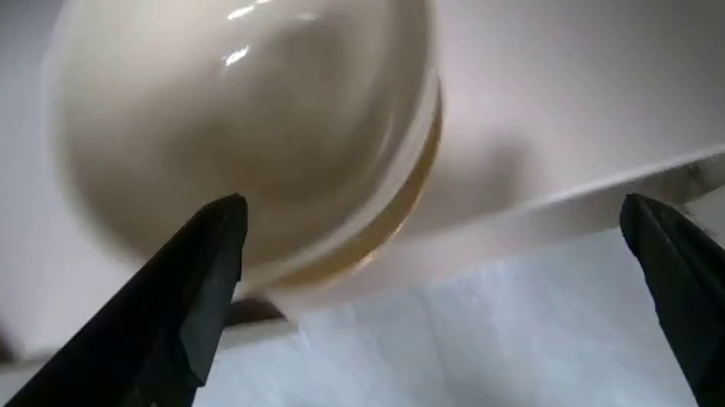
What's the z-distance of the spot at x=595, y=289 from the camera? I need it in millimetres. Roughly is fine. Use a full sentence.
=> Measured from the camera, the spot at x=595, y=289 is 548 millimetres away.
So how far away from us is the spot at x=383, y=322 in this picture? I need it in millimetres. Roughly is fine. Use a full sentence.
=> The z-distance from the camera to the spot at x=383, y=322 is 637 millimetres.
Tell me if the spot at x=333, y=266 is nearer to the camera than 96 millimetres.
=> No.
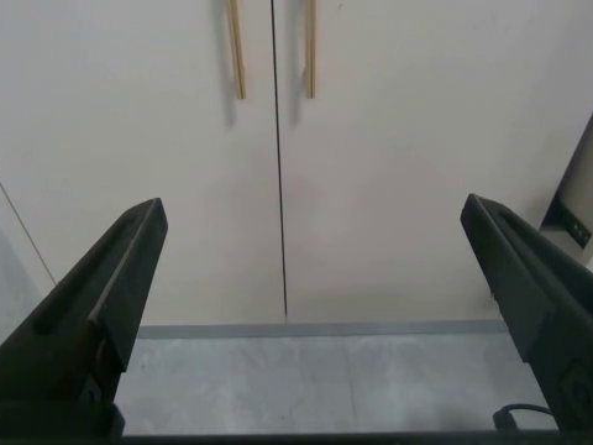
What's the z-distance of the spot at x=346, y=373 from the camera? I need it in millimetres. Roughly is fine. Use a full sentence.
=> Measured from the camera, the spot at x=346, y=373 is 801 millimetres away.
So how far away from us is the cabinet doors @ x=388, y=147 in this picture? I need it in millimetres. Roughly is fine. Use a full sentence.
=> The z-distance from the camera to the cabinet doors @ x=388, y=147 is 541 millimetres.
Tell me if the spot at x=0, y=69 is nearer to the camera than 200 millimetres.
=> No.
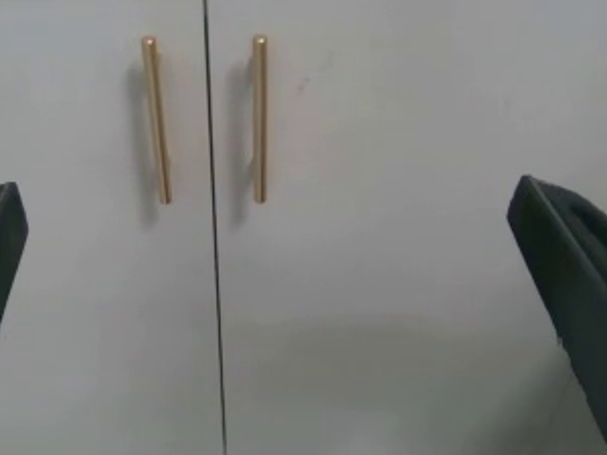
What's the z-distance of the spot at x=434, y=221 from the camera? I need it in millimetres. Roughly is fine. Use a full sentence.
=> Measured from the camera, the spot at x=434, y=221 is 630 millimetres away.
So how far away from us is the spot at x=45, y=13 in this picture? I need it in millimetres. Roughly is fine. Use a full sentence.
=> The z-distance from the camera to the spot at x=45, y=13 is 465 millimetres.
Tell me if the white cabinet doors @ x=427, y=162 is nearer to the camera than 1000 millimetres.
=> Yes.
